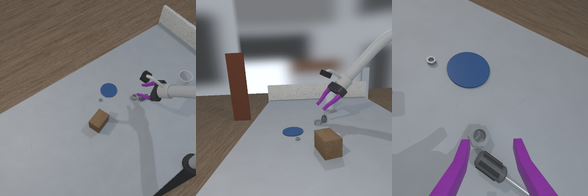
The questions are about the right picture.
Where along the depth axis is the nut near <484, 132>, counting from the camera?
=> approximately 20.0 cm
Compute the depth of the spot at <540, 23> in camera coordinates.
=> approximately 157.3 cm
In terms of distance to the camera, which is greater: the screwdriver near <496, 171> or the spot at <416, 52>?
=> the spot at <416, 52>
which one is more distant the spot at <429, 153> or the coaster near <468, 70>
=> the coaster near <468, 70>
